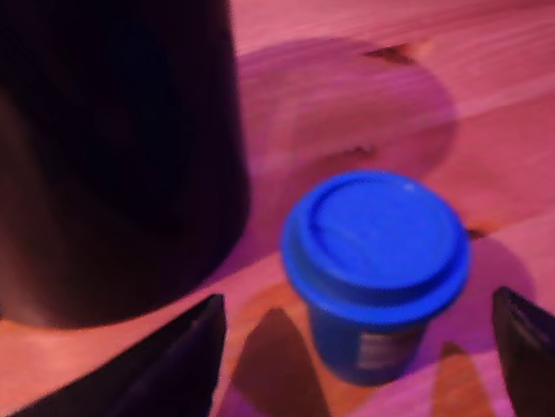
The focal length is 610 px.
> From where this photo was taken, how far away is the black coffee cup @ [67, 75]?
~10.1 cm
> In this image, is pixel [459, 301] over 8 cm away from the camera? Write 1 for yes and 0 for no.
1
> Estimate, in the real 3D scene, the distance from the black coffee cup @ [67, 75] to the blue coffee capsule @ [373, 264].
~6.1 cm
